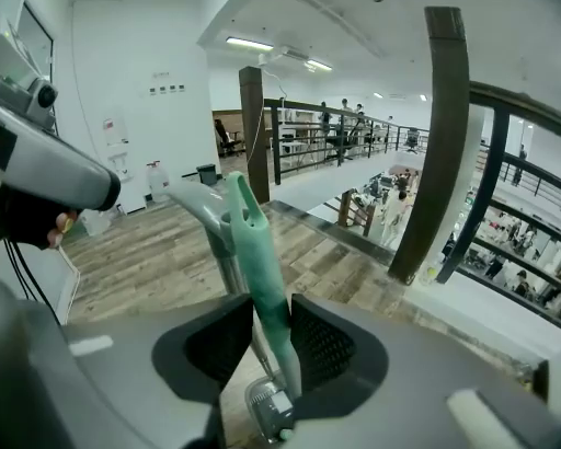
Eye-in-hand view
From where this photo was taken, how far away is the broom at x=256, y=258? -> It's 9.2 cm away.
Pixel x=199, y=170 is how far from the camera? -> Approximately 219.6 cm.
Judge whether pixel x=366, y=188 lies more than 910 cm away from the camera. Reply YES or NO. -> NO
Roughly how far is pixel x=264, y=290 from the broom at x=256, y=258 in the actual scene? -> Best guess: 2.3 cm.
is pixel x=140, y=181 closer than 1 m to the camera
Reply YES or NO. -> NO
